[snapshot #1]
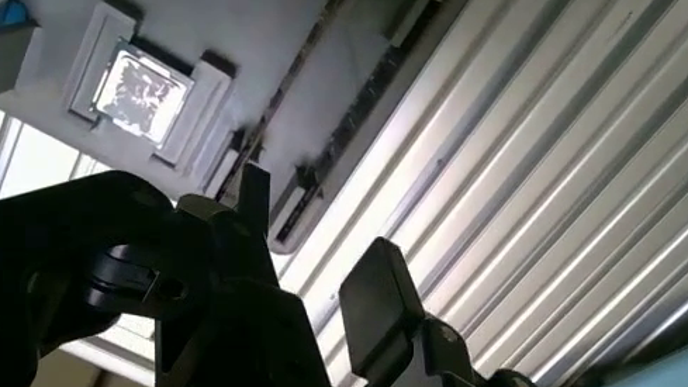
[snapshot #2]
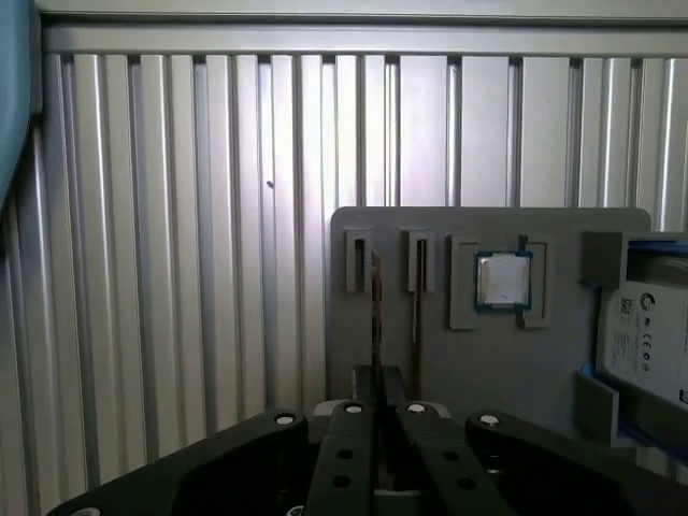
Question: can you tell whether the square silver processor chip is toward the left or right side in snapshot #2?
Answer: right

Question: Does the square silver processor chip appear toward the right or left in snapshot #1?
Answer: left

